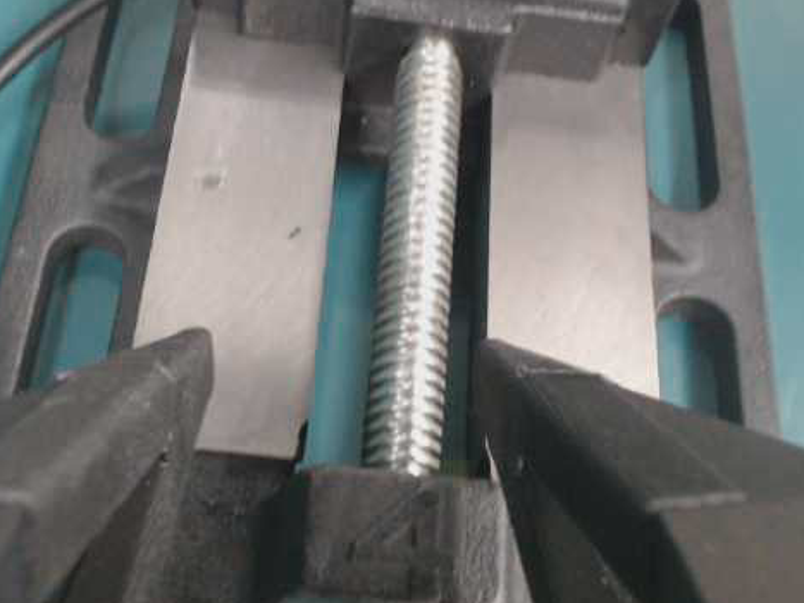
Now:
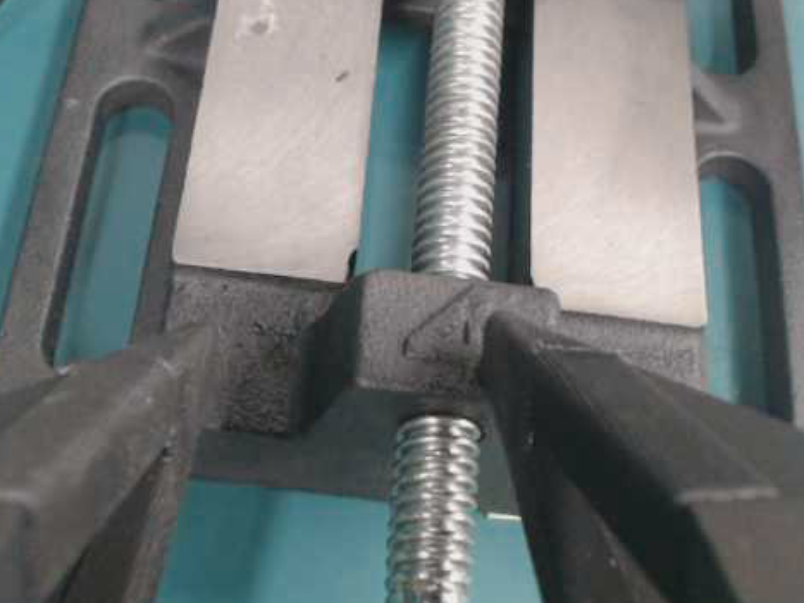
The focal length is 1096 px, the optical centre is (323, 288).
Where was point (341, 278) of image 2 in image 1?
[291, 453]
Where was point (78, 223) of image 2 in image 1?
[26, 377]
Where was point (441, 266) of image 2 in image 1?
[391, 450]
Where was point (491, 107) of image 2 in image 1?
[444, 273]
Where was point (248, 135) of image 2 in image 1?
[198, 297]
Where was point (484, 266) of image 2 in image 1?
[436, 450]
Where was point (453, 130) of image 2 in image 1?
[405, 299]
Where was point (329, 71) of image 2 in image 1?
[283, 224]
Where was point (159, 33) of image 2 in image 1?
[112, 176]
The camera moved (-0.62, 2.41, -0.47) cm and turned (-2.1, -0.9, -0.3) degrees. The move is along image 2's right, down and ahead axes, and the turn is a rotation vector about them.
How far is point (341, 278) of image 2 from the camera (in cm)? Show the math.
Same point in image 1: (291, 453)
Lens distortion: small
Without the rotation = (291, 453) rotated by (2.1, 0.9, 0.3) degrees = (308, 412)
Disparity in y = 412 − 278 = 134 px
Pixels from centre = 412 − 288 = 124 px
Depth = (focal length × move down − pixels from centre × move ahead) ÷ disparity = (1096 × 2.41 − 124 × (-0.47)) ÷ 134 = (2641.36 − (-58.28)) ÷ 134 = 2699.64 ÷ 134 = 20.1 cm
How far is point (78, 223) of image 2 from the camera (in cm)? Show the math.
Same point in image 1: (26, 377)
Lens distortion: small
Without the rotation = (26, 377) rotated by (2.1, 0.9, 0.3) degrees = (45, 335)
Disparity in y = 335 − 223 = 112 px
Pixels from centre = 335 − 288 = 47 px
Depth = (focal length × move down − pixels from centre × move ahead) ÷ disparity = (1096 × 2.41 − 47 × (-0.47)) ÷ 112 = (2641.36 − (-22.09)) ÷ 112 = 2663.45 ÷ 112 = 23.8 cm
